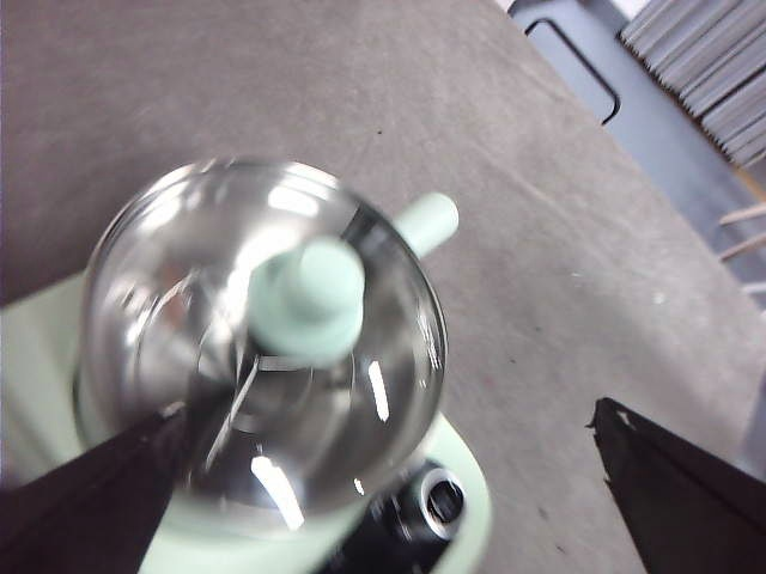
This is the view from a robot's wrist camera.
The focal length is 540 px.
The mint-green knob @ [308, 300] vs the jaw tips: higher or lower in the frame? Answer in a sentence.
The mint-green knob @ [308, 300] is higher in the frame.
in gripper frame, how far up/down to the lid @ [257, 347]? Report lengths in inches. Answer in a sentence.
For the arm to point straight at the lid @ [257, 347], its up/down shift in the gripper frame is 1 in down.
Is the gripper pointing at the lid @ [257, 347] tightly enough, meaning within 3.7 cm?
no
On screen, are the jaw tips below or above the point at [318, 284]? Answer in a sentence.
In the frame, the jaw tips are below the point at [318, 284].
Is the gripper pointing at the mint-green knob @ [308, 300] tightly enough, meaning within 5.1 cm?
yes
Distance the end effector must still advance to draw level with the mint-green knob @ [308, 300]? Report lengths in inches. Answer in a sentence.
Ignoring sideways offset, the mint-green knob @ [308, 300] is ahead of the fingertips along the gripper's pointing direction by 3 in.
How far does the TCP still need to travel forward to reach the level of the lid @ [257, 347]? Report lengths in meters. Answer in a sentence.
For the fingertips to be even with the lid @ [257, 347], the arm must advance 0.08 m.
